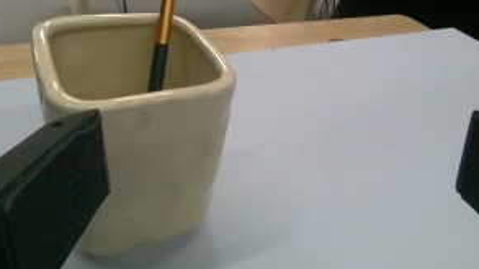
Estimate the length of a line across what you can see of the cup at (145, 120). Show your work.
Real size ≈ 12.6 cm
Edges: (118, 15), (175, 233)
Apparent size = √((175 - 118)² + (233 - 15)²) = 225 px
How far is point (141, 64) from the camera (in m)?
0.211
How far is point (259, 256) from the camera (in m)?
0.217
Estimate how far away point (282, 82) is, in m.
0.383
